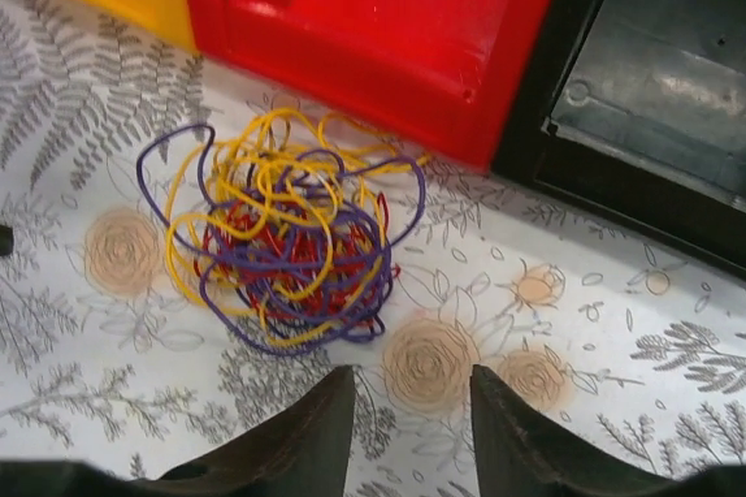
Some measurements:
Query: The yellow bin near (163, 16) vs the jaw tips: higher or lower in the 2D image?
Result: higher
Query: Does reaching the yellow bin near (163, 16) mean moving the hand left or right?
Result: left
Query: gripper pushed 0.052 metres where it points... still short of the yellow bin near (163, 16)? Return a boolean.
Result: true
